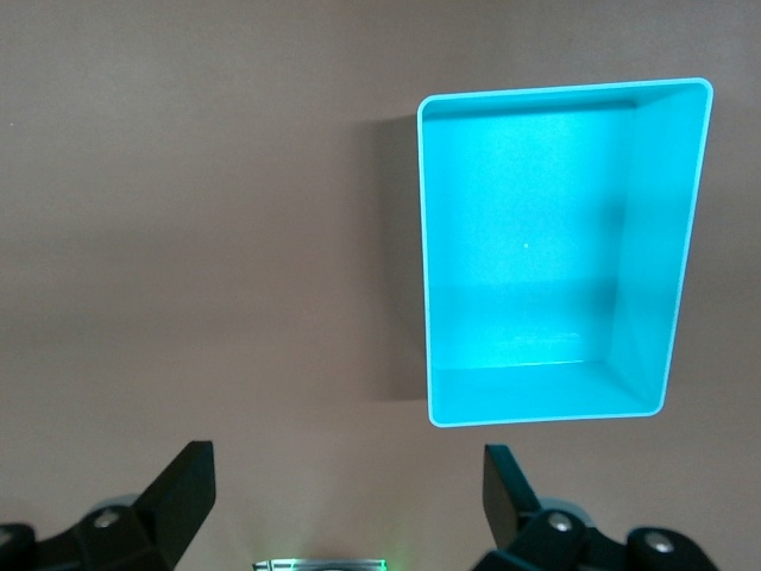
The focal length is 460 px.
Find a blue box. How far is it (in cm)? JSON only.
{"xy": [546, 250], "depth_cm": 50.7}
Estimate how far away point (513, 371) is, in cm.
54.1
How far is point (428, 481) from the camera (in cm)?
60.8
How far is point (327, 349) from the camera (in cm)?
54.7
